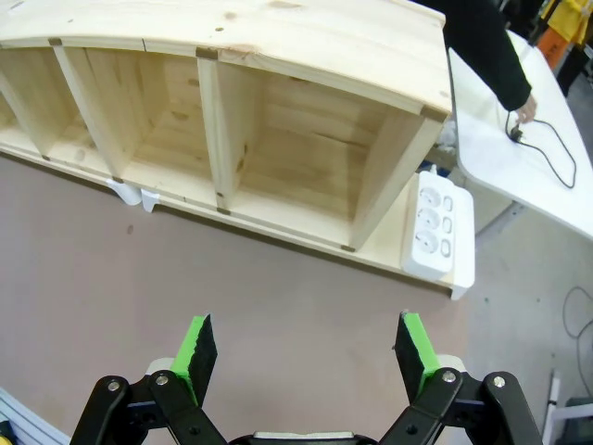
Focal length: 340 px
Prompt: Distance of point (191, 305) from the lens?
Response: 47.7 centimetres

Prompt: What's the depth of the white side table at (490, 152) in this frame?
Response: 74.2 centimetres

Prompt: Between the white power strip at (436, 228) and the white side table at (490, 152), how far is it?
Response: 42.4 centimetres

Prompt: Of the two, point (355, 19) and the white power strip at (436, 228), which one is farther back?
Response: the white power strip at (436, 228)

